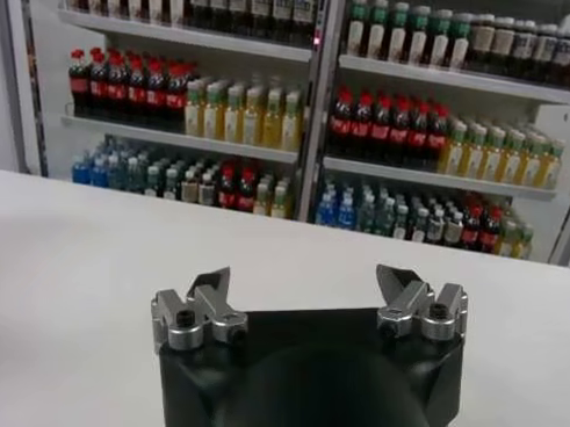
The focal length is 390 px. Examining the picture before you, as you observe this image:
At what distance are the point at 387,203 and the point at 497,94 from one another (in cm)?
69.1

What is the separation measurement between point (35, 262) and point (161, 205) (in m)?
0.218

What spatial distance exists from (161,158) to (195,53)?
1.525 ft

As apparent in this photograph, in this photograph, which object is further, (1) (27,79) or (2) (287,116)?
(1) (27,79)

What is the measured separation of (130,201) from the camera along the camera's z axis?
65.8 cm

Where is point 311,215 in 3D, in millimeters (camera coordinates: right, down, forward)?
(104, 7, 1464)

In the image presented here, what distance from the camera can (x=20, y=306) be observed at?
0.392 meters

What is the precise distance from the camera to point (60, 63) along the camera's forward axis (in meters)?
1.460

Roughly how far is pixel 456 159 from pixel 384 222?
14.00 inches

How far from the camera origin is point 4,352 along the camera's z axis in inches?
13.32

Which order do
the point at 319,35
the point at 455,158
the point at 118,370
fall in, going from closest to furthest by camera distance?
the point at 118,370 → the point at 319,35 → the point at 455,158

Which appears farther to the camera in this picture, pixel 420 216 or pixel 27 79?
pixel 27 79

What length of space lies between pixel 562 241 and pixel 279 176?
110.0 cm

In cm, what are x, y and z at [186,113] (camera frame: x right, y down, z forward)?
(-36.2, -37.1, 145.5)

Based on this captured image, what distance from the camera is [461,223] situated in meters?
1.460

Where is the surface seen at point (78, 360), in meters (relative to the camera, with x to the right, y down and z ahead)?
(-0.175, 0.125, 0.337)

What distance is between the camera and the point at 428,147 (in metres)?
1.399

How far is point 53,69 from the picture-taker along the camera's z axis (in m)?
1.431

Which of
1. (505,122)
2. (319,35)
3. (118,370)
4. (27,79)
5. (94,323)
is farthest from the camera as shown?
(27,79)

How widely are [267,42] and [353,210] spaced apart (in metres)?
0.686

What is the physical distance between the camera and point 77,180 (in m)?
1.576

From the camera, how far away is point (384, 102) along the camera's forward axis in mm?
1378

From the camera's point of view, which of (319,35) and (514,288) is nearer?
(514,288)
